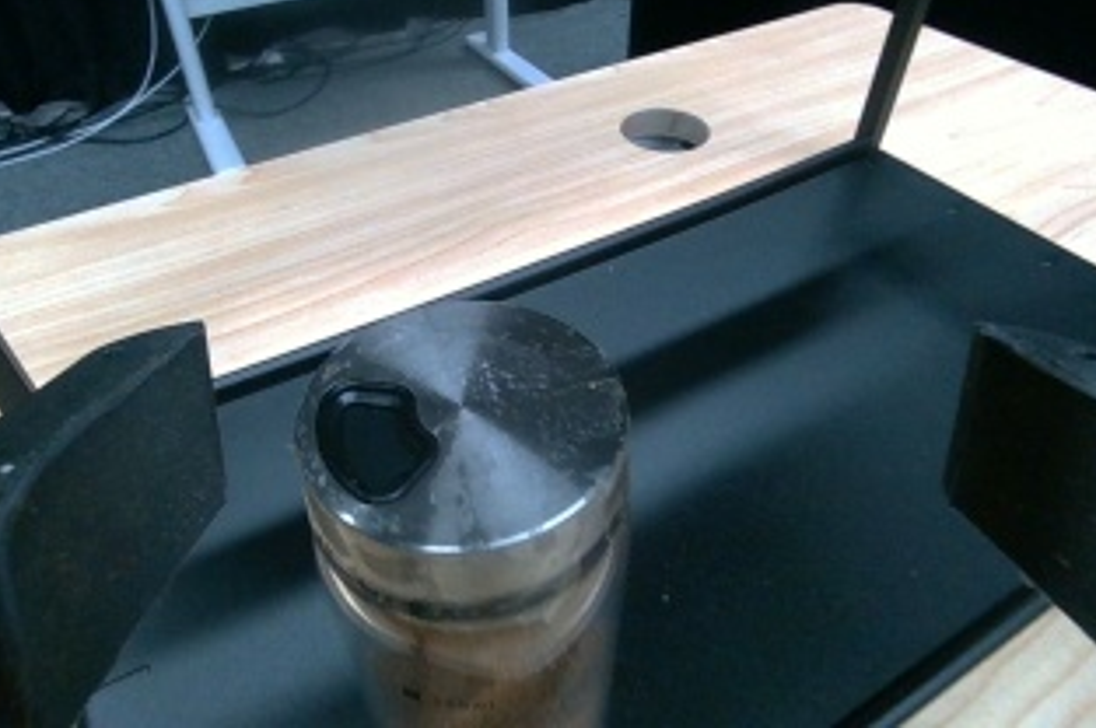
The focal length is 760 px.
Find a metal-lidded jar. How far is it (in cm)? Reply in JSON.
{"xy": [460, 446], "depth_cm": 11.2}
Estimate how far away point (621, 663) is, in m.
0.190
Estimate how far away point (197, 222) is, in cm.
33.7
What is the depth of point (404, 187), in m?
0.362
